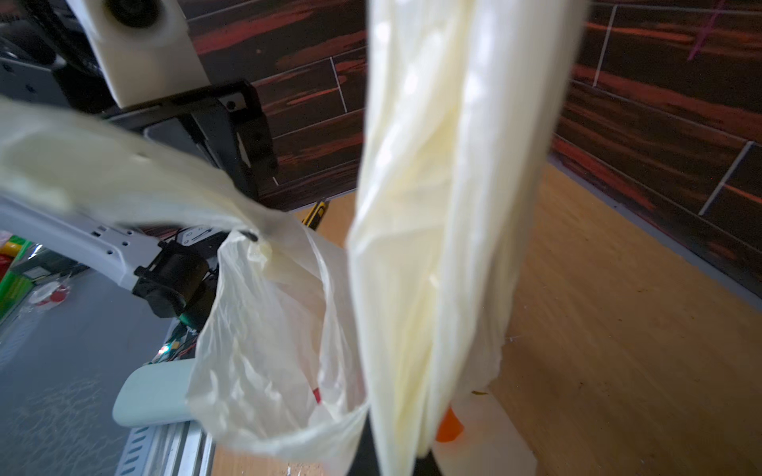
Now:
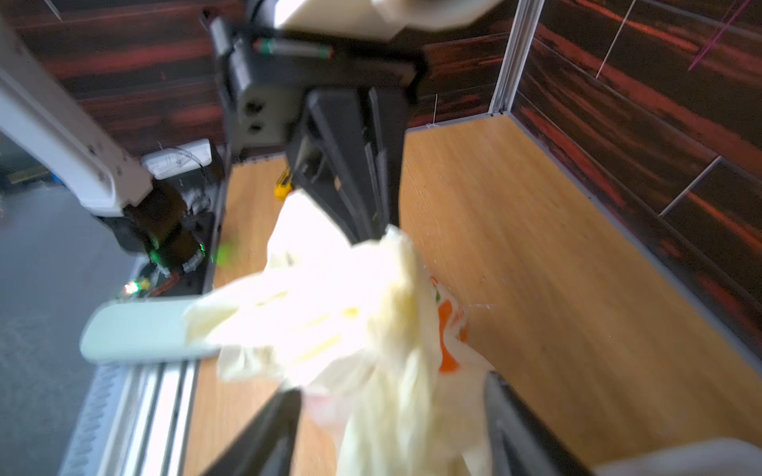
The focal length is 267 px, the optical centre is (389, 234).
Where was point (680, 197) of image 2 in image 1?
[717, 191]
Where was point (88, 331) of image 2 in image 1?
[120, 394]
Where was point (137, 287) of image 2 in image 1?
[167, 348]
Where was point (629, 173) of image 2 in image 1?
[652, 175]
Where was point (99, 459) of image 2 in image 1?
out of view
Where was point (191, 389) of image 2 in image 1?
[210, 451]
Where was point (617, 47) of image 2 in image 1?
[608, 53]
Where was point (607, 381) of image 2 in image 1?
[668, 419]
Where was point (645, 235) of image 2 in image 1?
[687, 238]
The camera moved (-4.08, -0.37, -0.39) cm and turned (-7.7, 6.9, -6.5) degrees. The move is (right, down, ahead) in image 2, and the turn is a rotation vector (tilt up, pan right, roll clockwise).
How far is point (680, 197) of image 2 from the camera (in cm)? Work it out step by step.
In image 1: (717, 191)
Lens distortion: small
Without the rotation = (717, 191) rotated by (7.7, -6.9, 6.5) degrees = (656, 193)
Disparity in x = 656 - 680 = -24 px
Pixels from centre = 656 - 389 = 267 px
Depth = (focal length * move right - pixels from centre * move ahead) / disparity = (267 * (-4.08) - 267 * (-0.39)) / (-24) = (-1089.36 - (-104.13)) / (-24) = -985.23 / (-24) = 41.1 cm
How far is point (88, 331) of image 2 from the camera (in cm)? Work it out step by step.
In image 1: (120, 394)
Lens distortion: small, but non-square pixels can throw off triangulation
Depth by eye ~ 33.8 cm
